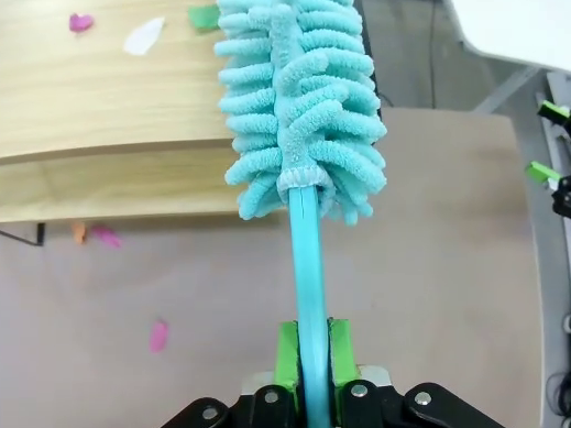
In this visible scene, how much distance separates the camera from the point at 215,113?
0.749 ft

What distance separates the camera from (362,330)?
1.790 ft

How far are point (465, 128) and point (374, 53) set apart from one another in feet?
3.784

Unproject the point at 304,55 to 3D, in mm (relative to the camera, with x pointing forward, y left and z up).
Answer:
(132, -6, 55)

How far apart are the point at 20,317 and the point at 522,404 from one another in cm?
82.5

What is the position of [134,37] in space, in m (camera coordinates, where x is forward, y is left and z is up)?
(0.238, 0.101, 0.119)

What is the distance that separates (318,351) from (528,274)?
0.614 metres

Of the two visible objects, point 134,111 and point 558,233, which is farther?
point 558,233

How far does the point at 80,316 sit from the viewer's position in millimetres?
513

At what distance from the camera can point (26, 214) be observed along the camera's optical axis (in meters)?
0.382

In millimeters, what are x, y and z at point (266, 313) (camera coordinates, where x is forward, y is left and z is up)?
(539, 26, -136)

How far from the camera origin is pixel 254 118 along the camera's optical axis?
137mm

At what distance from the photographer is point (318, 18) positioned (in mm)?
136

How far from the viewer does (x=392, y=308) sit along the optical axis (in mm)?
556

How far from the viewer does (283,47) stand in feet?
0.437

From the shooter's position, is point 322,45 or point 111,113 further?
point 111,113

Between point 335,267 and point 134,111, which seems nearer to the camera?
point 134,111

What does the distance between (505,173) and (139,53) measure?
618 mm

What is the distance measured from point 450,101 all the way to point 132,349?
1.632 m

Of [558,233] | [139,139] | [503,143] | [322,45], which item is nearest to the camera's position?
[322,45]

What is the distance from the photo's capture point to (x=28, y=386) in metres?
0.479

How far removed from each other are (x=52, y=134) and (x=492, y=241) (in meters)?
0.620

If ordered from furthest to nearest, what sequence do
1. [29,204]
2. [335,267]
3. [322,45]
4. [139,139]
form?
[335,267] > [29,204] > [139,139] > [322,45]
